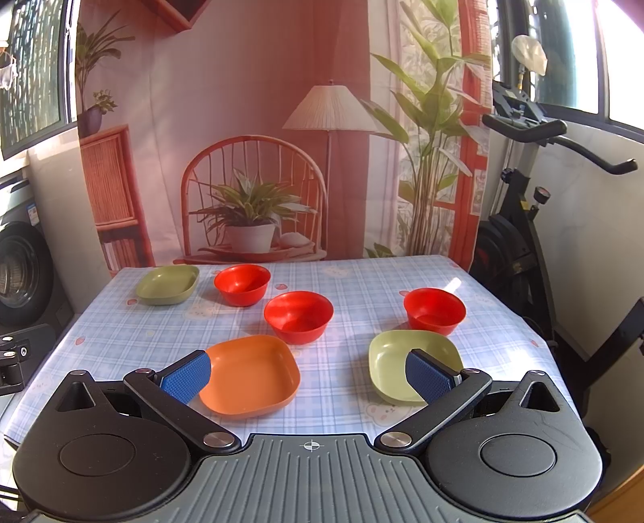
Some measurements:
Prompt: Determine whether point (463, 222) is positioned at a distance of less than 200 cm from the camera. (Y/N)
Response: Y

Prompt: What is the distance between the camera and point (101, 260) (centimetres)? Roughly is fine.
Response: about 127 cm

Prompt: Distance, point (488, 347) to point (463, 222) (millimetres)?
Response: about 529 mm

